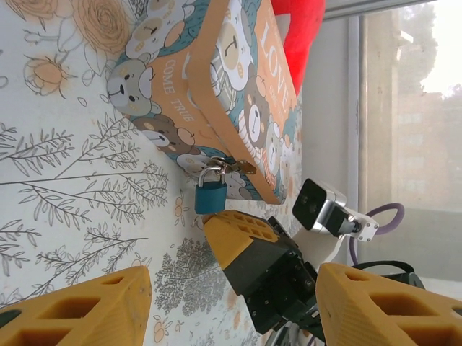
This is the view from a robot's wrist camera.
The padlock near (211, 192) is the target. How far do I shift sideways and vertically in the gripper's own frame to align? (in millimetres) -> left 16; down 35
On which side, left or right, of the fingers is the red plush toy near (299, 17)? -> right
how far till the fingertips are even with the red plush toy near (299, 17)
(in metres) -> 0.279
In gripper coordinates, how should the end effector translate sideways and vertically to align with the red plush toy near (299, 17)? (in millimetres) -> right 72; up 93
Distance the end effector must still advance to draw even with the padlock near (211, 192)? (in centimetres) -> 11.9
